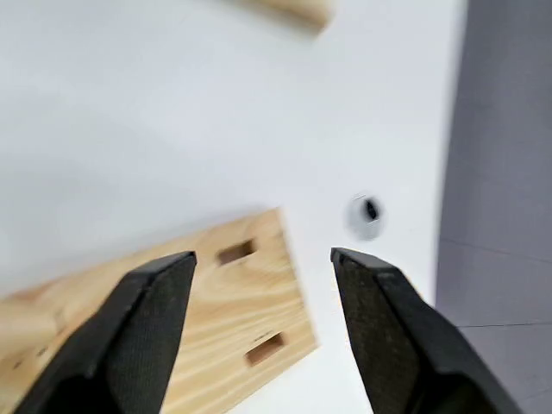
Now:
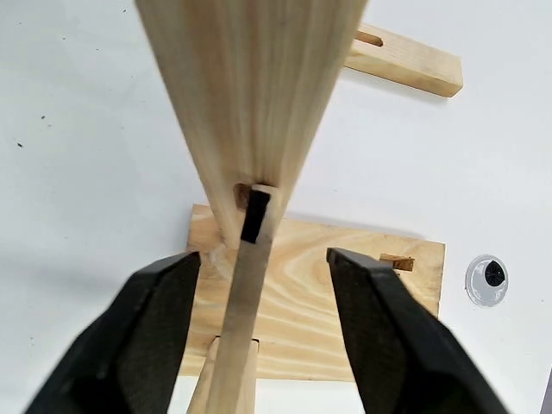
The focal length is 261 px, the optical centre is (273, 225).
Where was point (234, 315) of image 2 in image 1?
moved
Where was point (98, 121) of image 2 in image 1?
out of view
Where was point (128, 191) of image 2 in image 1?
out of view
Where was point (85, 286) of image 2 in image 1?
out of view
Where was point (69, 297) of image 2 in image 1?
out of view
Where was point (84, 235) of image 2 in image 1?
out of view
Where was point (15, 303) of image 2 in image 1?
out of view
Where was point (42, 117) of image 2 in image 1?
out of view
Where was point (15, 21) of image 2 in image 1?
out of view
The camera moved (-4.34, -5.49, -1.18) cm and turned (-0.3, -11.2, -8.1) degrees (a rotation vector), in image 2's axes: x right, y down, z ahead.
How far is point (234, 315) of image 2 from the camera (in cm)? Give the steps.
In image 1: it moved, so can't triangulate
Depth by eye ≈ 7.9 cm
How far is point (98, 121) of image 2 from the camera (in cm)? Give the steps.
In image 1: out of view, so can't triangulate
Depth by eye ≈ 19.1 cm
